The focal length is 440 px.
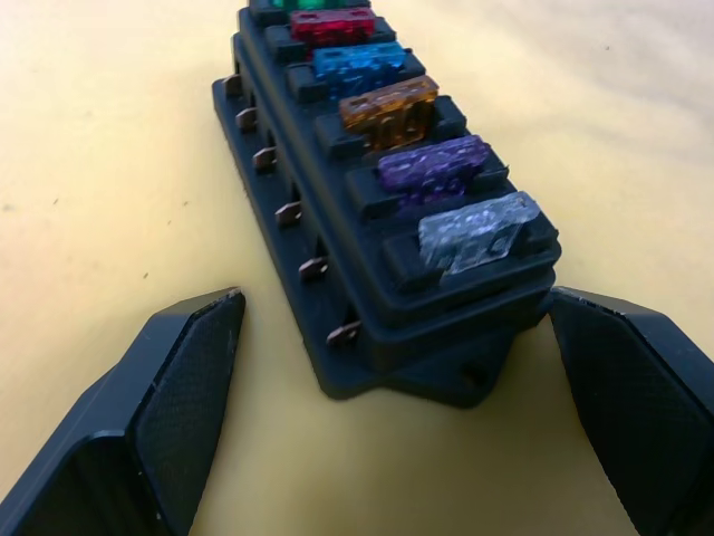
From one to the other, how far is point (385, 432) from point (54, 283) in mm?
81

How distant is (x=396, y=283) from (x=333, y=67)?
0.171 ft

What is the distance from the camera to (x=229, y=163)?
0.126 meters

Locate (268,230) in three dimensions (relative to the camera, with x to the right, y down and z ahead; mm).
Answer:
(-19, -8, 98)

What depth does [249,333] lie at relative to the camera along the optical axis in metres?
0.099

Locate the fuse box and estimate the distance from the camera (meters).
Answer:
[380, 213], 0.080 meters

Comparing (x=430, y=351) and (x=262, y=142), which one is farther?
(x=262, y=142)

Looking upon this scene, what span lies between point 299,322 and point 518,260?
0.141 ft

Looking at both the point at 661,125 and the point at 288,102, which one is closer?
the point at 288,102

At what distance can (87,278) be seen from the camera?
101 mm

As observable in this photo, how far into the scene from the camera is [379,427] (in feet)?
0.294

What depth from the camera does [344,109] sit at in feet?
0.288

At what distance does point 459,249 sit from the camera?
0.073 meters

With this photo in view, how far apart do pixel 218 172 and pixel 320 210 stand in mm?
50

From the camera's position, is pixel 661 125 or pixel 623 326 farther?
pixel 661 125

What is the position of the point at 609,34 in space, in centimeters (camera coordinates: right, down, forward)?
(11.1, -10.0, 18.9)

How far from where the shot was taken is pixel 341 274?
0.081 metres

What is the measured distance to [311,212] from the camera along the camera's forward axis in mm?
90
